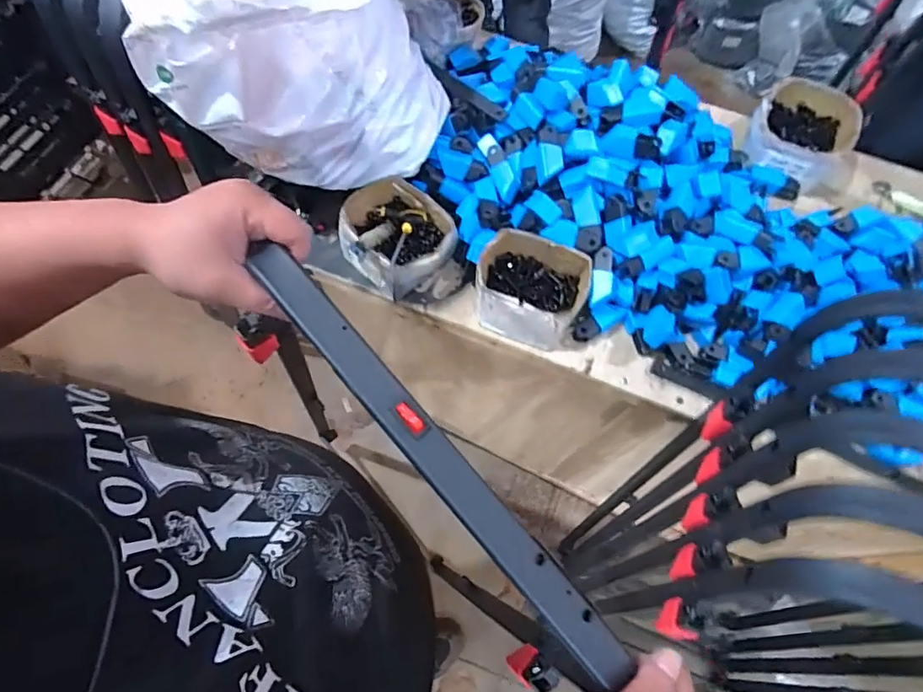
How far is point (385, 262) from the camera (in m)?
0.714
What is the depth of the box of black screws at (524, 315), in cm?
74.9
